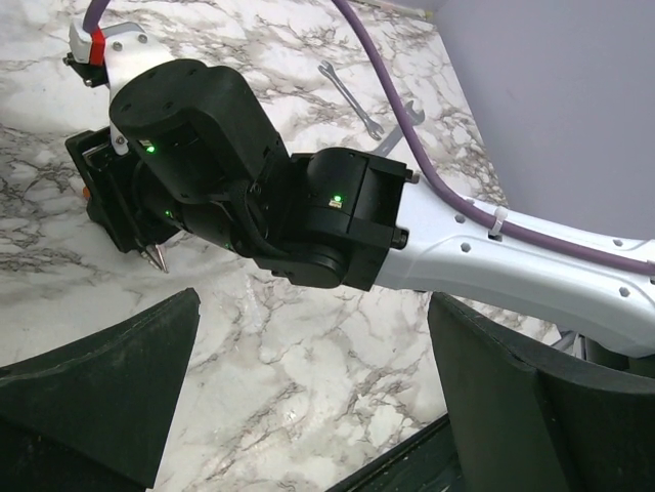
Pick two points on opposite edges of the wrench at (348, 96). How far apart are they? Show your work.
Actual size ≈ 14.9 cm
Edge pixels: (321, 63), (381, 137)
Size in the image = √((381 - 321)² + (137 - 63)²) = 95 px
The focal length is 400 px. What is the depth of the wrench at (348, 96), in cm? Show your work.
Depth = focal length × actual size / size in the image = 400 × 14.9 / 95 = 62.7 cm
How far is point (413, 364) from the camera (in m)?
0.55
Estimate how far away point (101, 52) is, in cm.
25.2
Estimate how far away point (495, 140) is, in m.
0.85
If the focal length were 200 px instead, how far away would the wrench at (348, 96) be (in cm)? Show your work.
Depth = focal length × actual size / size in the image = 200 × 14.9 / 95 = 31.4 cm
